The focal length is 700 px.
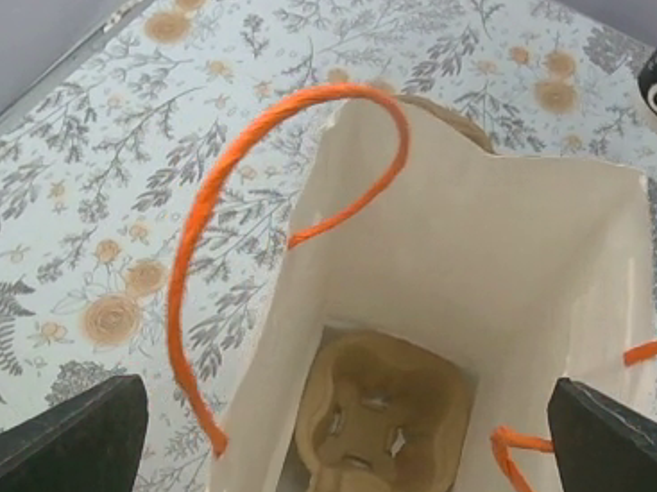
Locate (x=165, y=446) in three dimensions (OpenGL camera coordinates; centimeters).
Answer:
(-10.8, -13.4, -46.2)

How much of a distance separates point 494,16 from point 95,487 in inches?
25.83

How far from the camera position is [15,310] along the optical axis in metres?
0.509

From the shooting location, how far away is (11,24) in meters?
0.582

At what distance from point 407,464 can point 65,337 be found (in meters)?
0.256

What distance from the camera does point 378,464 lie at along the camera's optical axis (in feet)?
1.497

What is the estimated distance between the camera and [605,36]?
68.3cm

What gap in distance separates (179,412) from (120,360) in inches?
2.27

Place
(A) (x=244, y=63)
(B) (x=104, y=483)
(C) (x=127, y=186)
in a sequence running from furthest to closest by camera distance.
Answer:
(A) (x=244, y=63)
(C) (x=127, y=186)
(B) (x=104, y=483)

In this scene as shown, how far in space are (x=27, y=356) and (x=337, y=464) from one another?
0.759 feet

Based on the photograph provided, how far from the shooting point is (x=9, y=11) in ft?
1.885

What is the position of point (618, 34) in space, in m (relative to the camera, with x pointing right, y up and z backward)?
(0.282, 0.204, -0.687)

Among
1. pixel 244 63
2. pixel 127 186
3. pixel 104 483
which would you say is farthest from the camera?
pixel 244 63

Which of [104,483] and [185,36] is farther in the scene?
[185,36]

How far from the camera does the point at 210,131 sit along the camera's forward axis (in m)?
0.599

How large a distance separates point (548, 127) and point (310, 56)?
22.1cm

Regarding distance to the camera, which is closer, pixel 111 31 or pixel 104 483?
pixel 104 483

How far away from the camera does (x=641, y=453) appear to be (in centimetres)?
10.0

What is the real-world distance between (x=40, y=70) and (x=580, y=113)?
0.475 metres

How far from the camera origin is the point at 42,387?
48.0cm

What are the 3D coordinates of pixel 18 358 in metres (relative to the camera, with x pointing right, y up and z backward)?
(-0.215, -0.079, -0.490)

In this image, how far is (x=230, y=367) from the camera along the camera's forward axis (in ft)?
1.620
